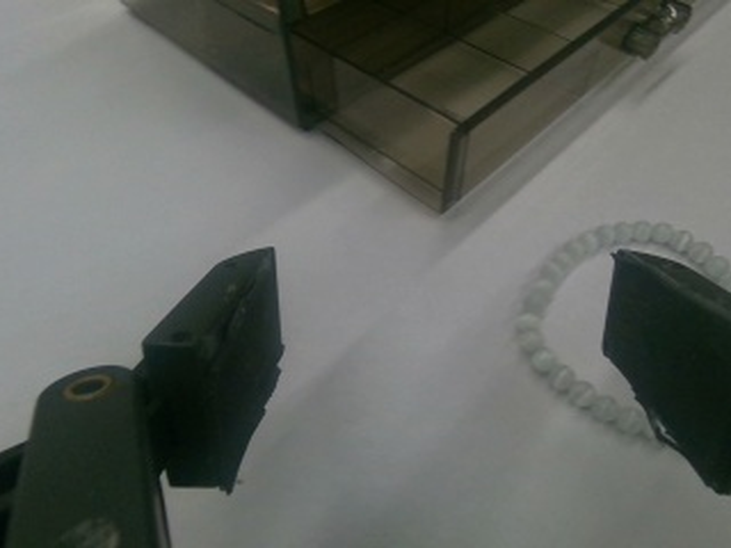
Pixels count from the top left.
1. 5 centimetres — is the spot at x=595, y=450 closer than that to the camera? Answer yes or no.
no
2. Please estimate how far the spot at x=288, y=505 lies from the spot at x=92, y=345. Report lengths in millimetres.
67 millimetres
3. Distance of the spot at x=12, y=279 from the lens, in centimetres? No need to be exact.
14 centimetres
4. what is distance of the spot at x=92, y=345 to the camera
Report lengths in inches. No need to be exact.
5 inches
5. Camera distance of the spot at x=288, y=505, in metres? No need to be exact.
0.10 metres
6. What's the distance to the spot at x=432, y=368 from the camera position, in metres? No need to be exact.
0.12 metres
